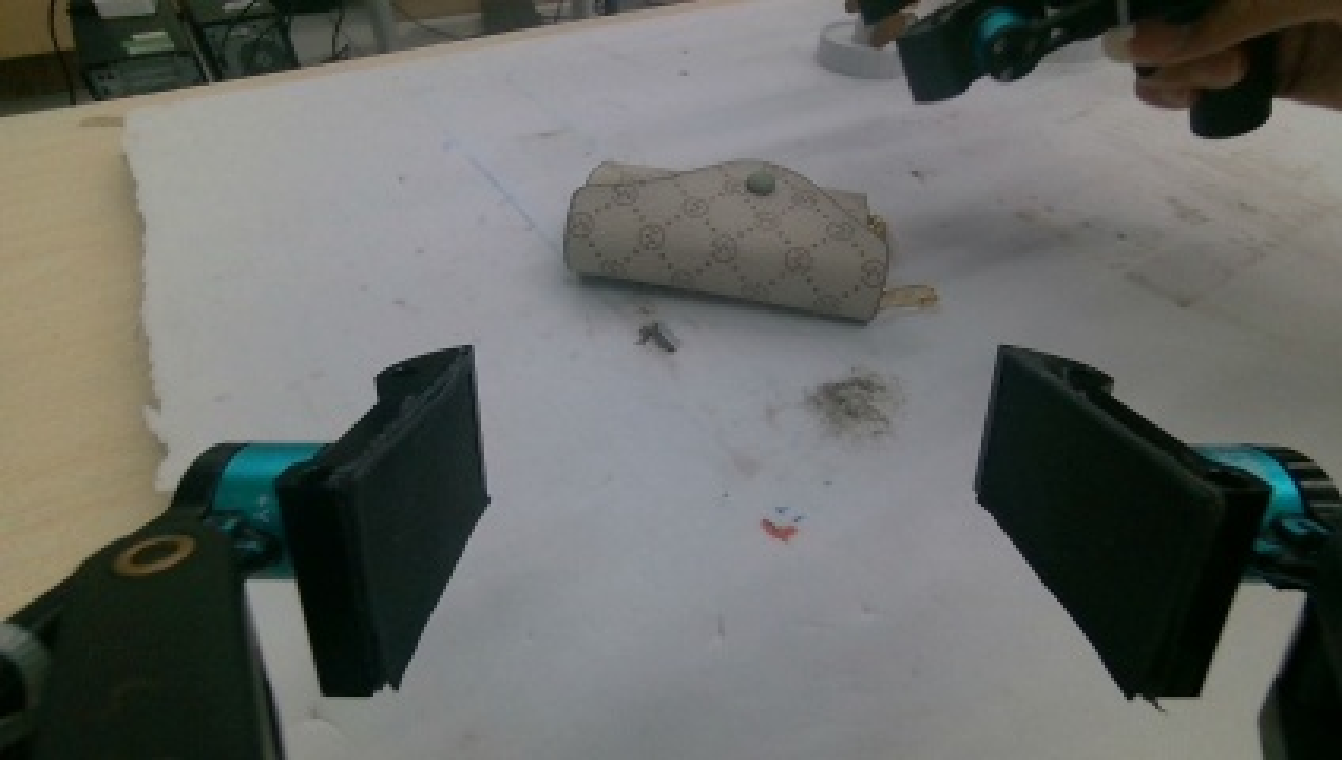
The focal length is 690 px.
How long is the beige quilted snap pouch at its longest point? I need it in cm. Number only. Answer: 10.7
